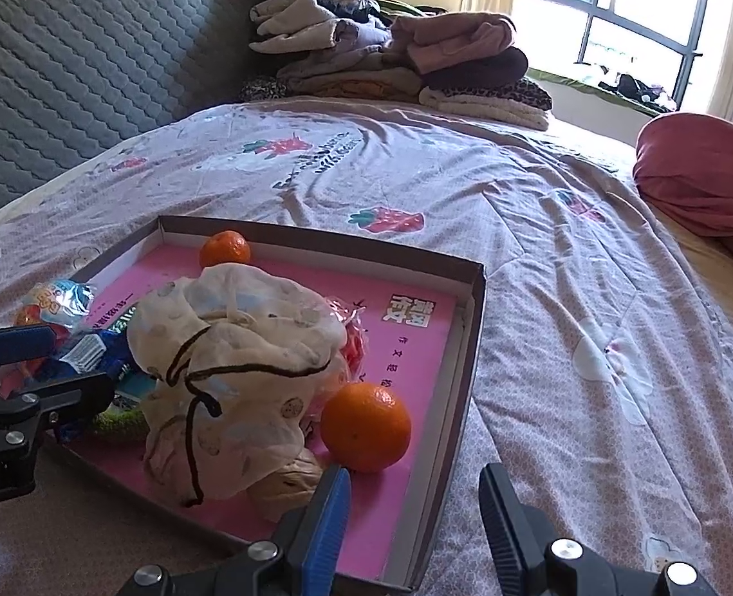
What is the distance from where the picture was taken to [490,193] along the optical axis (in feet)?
1.531

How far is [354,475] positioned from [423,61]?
3.744 feet

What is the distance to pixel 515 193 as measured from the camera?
1.558 feet

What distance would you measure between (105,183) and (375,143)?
43.3 cm

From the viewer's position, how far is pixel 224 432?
0.116 meters

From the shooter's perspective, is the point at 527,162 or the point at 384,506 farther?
the point at 527,162

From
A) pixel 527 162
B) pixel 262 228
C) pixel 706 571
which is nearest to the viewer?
pixel 706 571

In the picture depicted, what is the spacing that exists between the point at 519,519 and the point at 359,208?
1.224ft

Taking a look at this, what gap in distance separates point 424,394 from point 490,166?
1.443 ft

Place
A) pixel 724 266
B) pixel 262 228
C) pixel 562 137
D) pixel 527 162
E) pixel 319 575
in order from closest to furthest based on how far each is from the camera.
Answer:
pixel 319 575
pixel 262 228
pixel 724 266
pixel 527 162
pixel 562 137

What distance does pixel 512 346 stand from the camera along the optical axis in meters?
0.247

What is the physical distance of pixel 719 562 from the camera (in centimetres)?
10.4

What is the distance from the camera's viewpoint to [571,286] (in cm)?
30.4

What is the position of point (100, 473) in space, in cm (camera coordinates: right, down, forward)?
(-11.4, 6.4, 12.6)

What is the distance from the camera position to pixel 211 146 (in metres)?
0.599

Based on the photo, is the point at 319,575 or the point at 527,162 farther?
the point at 527,162

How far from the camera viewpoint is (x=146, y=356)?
127 millimetres

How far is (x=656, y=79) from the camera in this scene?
224.8cm

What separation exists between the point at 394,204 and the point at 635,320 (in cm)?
27.0

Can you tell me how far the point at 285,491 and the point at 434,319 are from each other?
16.1 centimetres

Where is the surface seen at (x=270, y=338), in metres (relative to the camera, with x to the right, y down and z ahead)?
(-0.032, 0.013, 0.129)

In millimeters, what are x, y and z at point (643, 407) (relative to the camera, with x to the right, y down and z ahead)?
(176, 63, 200)

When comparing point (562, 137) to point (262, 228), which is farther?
point (562, 137)
